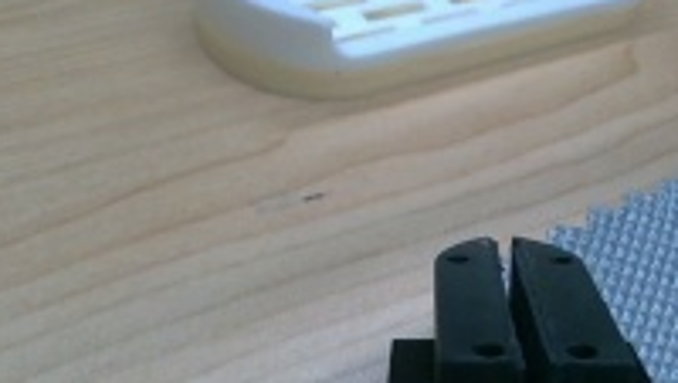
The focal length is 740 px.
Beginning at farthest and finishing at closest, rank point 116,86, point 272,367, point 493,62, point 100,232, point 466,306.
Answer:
point 493,62 > point 116,86 > point 100,232 > point 272,367 > point 466,306

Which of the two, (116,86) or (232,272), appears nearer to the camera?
(232,272)

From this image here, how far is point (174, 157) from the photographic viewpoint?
187 millimetres

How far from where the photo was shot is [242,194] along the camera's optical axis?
0.592 feet

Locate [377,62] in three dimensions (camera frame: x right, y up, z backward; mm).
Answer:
(11, 35, -207)

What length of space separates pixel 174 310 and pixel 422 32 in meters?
0.108

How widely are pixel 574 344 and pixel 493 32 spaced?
0.535ft

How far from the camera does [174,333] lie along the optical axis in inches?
5.95

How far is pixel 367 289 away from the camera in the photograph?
0.539ft

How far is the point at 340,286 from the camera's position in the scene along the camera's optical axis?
0.538ft

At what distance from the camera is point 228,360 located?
14.8 centimetres

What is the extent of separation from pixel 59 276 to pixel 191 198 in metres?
0.034

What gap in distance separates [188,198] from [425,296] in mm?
60

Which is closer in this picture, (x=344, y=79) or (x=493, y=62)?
(x=344, y=79)

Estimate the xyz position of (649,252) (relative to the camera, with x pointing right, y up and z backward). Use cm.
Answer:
(7.2, -1.4, -16.3)

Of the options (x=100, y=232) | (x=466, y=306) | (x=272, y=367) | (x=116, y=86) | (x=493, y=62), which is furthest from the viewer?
(x=493, y=62)

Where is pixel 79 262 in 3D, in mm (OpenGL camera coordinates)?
(-54, -15, -161)

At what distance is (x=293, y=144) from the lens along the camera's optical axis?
0.196 metres

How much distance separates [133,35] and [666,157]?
0.159 m

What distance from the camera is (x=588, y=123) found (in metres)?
0.218

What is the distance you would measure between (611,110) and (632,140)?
0.014 metres

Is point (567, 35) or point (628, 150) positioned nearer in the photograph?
point (628, 150)

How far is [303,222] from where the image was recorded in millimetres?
177
